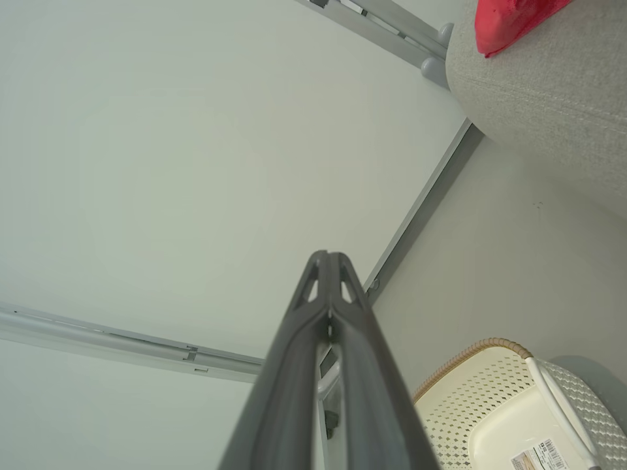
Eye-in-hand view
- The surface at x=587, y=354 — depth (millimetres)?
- around 428 mm
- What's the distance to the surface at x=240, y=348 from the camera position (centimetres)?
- around 103.0 cm
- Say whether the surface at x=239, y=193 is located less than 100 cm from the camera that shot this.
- yes
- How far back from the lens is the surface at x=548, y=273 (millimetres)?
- around 517 mm
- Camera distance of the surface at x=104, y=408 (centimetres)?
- around 72.6 cm
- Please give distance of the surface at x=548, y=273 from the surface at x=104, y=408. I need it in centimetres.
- around 95.4 cm
